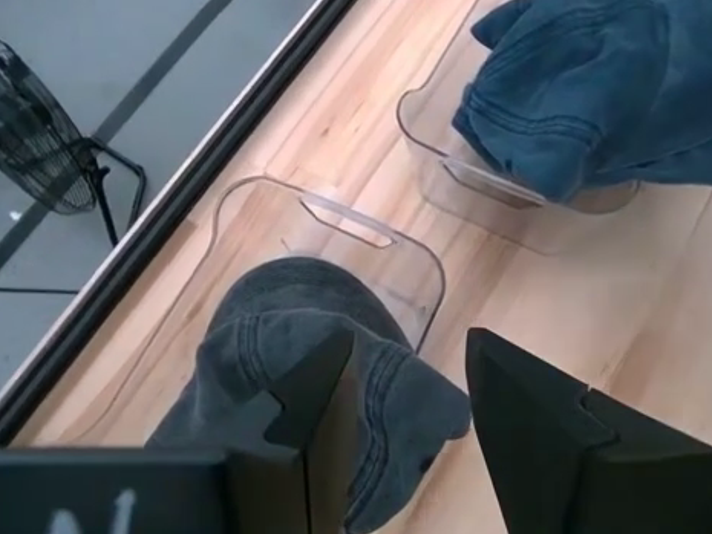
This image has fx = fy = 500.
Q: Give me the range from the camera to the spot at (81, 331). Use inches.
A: 17.1
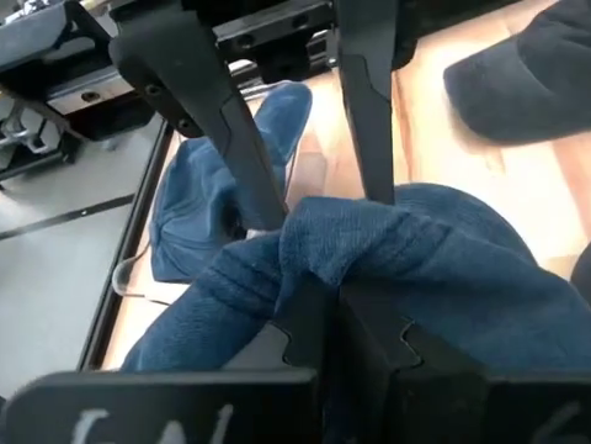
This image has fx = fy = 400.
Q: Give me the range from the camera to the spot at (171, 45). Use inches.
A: 4.6
